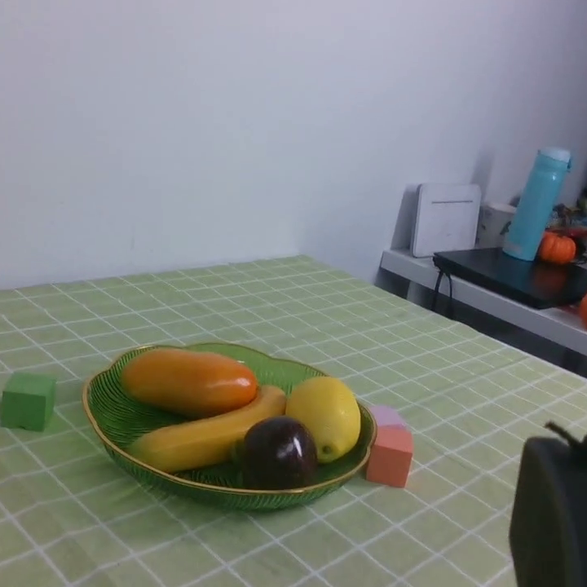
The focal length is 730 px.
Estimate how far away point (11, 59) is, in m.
0.759
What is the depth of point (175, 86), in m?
0.904
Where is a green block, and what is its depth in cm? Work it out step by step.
Location: (27, 402)
Endpoints: (24, 428), (31, 373)
Size in the image = sqrt((31 - 24)**2 + (428 - 373)**2) = 55 px
Actual size ~ 4.4 cm
Distance from the camera = focal length * actual size / size in the image = 730 * 4.4 / 55 = 58.4 cm
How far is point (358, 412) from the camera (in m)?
0.629
